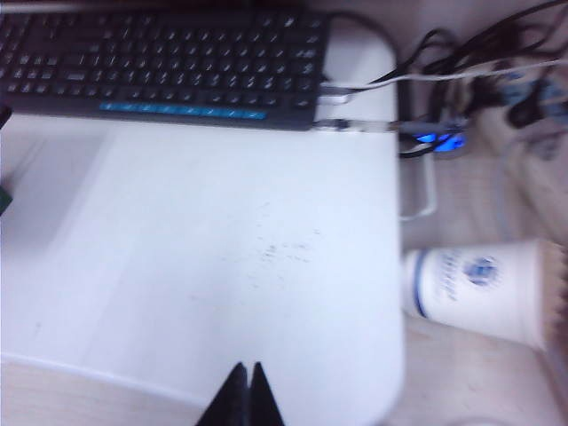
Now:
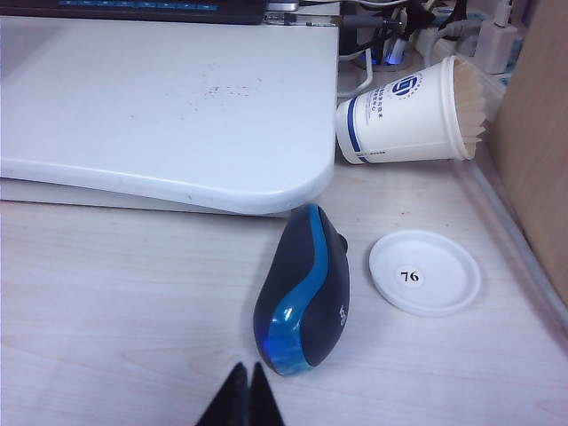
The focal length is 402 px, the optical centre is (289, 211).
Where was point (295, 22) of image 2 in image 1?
[347, 128]
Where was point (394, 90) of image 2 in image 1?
[470, 274]
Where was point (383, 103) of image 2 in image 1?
[457, 286]
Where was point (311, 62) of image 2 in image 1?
[370, 195]
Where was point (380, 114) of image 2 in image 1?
[452, 297]
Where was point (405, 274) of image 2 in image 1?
out of view
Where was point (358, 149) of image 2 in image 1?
[424, 314]
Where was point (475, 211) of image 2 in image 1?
[548, 386]
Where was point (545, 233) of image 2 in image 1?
out of view
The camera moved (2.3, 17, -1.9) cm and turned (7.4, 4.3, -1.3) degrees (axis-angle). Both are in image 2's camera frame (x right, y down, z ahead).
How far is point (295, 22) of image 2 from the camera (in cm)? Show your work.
Same point in image 1: (347, 128)
Lens distortion: small
Corrected for the turn = (347, 128) rotated by (-7.4, -4.3, 1.3) degrees = (317, 182)
Parallax in y = 182 − 22 = 160 px
Pixels from centre = 182 − 211 = -29 px
Depth = (focal length × move down − pixels from centre × move ahead) ÷ parallax = (402 × 17 − (-29) × (-1.9)) ÷ 160 = (6834 − 55.1) ÷ 160 = 6778.9 ÷ 160 = 42.4 cm
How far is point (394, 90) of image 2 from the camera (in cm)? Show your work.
Same point in image 1: (470, 274)
Lens distortion: small
Corrected for the turn = (470, 274) rotated by (-7.4, -4.3, 1.3) degrees = (437, 330)
Parallax in y = 330 − 90 = 240 px
Pixels from centre = 330 − 211 = 119 px
Depth = (focal length × move down − pixels from centre × move ahead) ÷ parallax = (402 × 17 − 119 × (-1.9)) ÷ 240 = (6834 − (-226.1)) ÷ 240 = 7060.1 ÷ 240 = 29.4 cm
